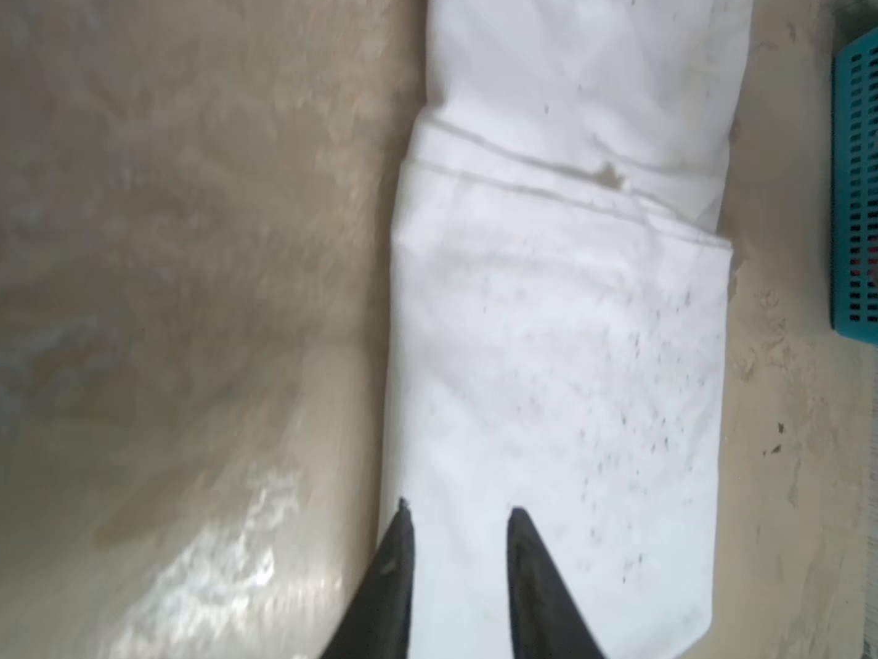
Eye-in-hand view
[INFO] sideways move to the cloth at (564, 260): 5 centimeters to the right
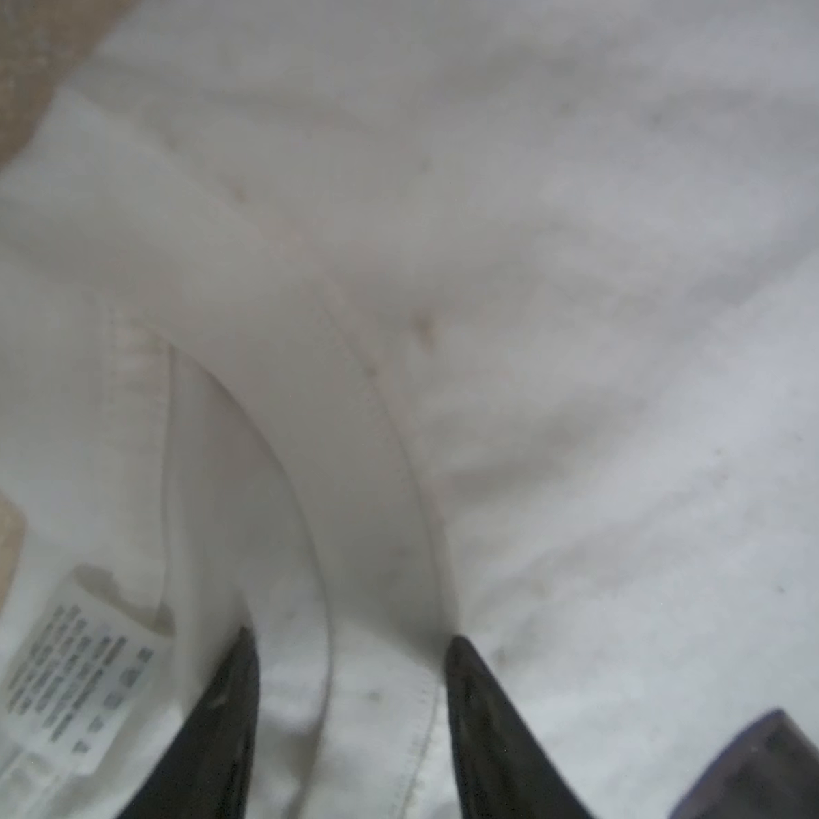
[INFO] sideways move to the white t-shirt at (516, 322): 3 centimeters to the right
